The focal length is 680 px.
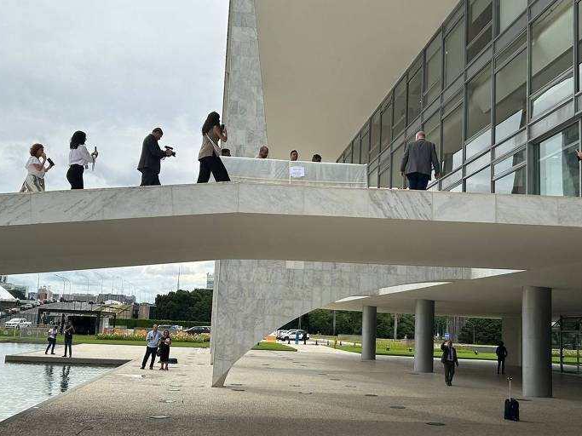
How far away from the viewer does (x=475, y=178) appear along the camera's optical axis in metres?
18.3

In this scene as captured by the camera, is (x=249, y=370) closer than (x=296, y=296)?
No

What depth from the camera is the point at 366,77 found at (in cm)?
2611

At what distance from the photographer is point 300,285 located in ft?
74.7

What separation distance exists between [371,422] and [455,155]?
893 centimetres

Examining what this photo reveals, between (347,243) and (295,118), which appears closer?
(347,243)

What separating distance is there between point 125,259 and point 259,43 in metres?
12.5

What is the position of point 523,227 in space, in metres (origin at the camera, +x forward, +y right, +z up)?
(11.33, 3.87, -0.16)

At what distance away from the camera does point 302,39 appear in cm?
2355

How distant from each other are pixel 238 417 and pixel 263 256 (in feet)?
13.1

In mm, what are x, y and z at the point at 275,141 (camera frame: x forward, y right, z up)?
(36929, -838, 4162)

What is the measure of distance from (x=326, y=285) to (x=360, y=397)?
4.71 m

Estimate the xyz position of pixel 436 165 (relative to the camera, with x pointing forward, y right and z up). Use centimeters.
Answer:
(1335, 286, 103)

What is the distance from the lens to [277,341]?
2913 inches

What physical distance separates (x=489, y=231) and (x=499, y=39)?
8.22 m

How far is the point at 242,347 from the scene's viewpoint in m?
20.8

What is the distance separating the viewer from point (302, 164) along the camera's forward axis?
13.2m

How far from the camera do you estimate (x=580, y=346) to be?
127 feet

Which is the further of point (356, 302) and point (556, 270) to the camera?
point (356, 302)

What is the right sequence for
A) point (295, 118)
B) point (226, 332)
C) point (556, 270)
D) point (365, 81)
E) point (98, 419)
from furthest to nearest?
point (295, 118), point (365, 81), point (226, 332), point (556, 270), point (98, 419)

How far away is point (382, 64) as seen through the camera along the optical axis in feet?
81.5

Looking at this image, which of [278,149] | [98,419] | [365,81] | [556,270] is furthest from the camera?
[278,149]

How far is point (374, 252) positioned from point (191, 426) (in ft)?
17.2
